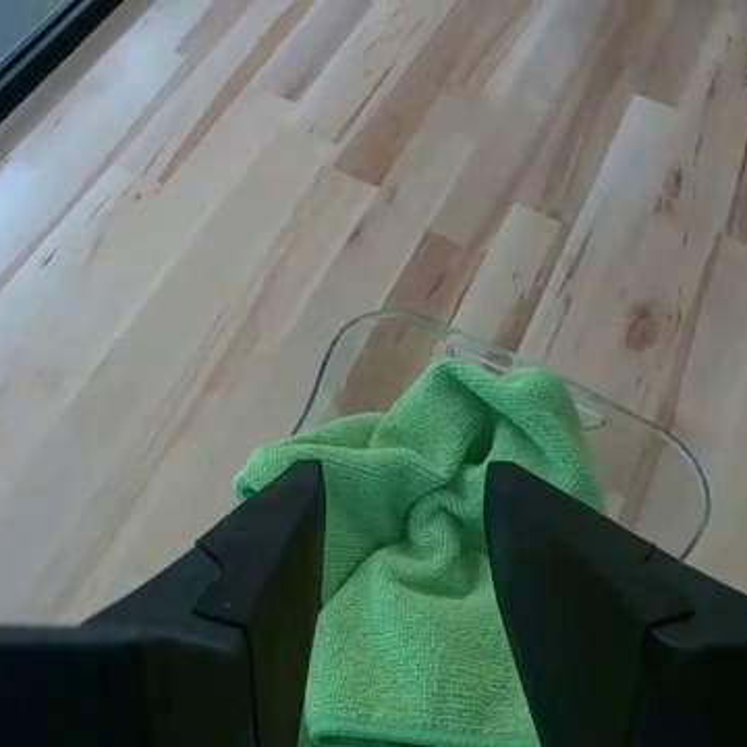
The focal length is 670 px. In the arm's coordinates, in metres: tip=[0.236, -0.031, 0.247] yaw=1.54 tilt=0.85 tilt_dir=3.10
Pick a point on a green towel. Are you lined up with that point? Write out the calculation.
Green towel: pixel (413, 673)
Spot straight below the gripper: (372, 633)
Error right in the picture ≈ 0.014 m
Error up in the picture ≈ -0.015 m
Picture right, in the arm's axes = (cos(yaw), sin(yaw)) = (cos(1.54), sin(1.54)) = (0.031, 1.000)
Picture up, in the arm's axes = (-sin(yaw), cos(yaw)) = (-1.000, 0.031)
Move = error right × picture right + error up × picture up = 0.014 × (0.031, 1.000) + (-0.015) × (-1.000, 0.031) = (0.015, 0.014) m
New position = tip + move = (0.236, -0.031) + (0.015, 0.014) = (0.251, -0.017) m
Distance to move = √(0.015² + 0.014²) = 0.021 m
Lined up (within 0.02 m)? 0.021 ≥ 0.02, so no
